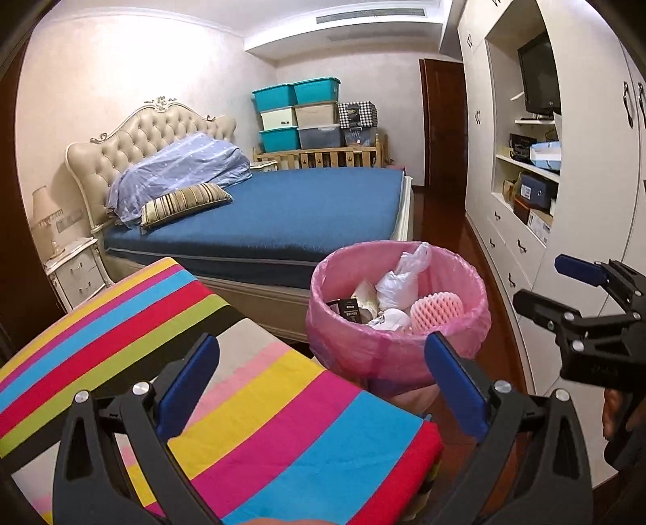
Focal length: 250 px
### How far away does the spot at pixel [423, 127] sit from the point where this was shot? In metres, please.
3.123 m.

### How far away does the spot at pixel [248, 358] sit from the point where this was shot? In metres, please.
0.244 m.

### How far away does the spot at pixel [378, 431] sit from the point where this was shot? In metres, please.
0.167 m.

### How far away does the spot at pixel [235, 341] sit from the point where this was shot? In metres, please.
0.267 m.

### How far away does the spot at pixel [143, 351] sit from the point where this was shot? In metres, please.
0.244 m.

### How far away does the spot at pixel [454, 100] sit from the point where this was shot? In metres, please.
2.582 m.

